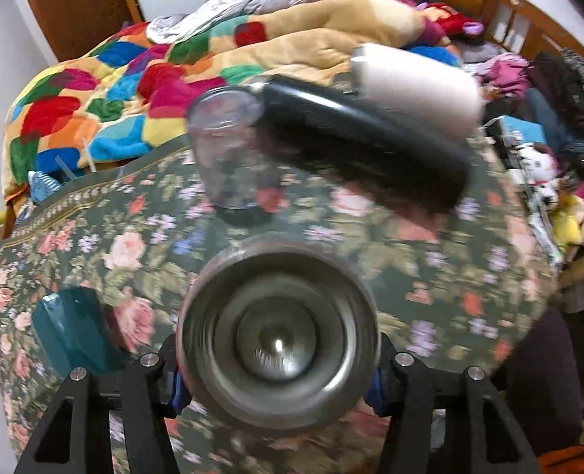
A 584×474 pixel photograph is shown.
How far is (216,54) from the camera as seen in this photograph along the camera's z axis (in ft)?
1.606

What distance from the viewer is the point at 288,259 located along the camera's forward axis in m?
0.075

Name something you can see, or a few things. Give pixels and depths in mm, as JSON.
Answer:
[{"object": "red steel cup", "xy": [277, 343], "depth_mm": 76}, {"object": "teal lid", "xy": [71, 330], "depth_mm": 123}]

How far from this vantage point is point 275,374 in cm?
7.3

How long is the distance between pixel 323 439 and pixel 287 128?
0.820ft

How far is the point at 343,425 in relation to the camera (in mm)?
151

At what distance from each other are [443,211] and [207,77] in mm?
502

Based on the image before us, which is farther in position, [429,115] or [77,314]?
[429,115]

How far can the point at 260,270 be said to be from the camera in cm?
7.6

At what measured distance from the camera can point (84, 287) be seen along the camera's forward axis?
0.154m

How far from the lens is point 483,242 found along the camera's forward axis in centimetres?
20.3

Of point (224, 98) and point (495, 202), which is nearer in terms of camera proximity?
point (224, 98)

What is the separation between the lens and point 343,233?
0.208 m

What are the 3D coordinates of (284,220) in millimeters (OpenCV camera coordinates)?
(-6, -14, 213)

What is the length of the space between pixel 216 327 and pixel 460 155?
20.3 cm

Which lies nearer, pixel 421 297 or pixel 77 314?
pixel 77 314

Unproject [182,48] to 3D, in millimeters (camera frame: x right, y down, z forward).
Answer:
(-275, -496, 495)

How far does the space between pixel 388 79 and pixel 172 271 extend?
0.253m
